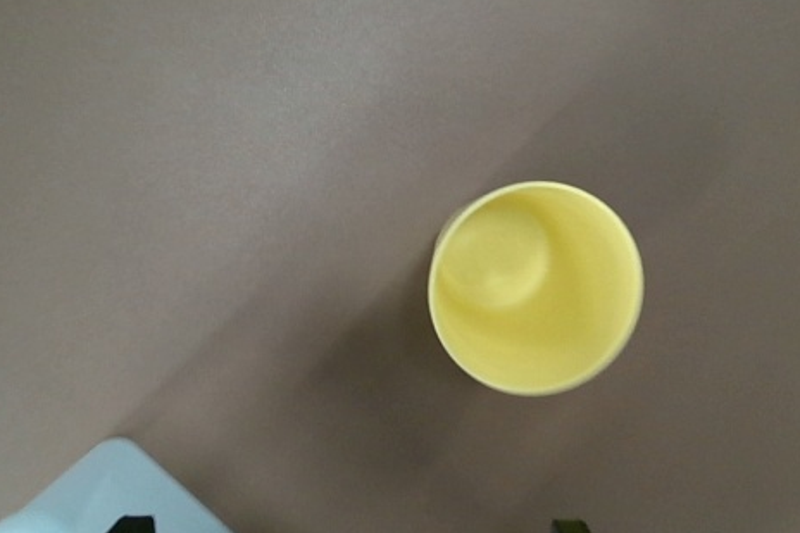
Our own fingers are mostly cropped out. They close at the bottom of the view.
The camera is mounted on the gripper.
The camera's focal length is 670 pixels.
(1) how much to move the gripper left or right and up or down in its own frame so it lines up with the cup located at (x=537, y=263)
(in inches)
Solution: To center the cup located at (x=537, y=263) on the tool axis, the gripper moves 3.0 inches right and 2.2 inches up.
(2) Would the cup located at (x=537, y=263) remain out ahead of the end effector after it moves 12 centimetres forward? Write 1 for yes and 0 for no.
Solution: 1
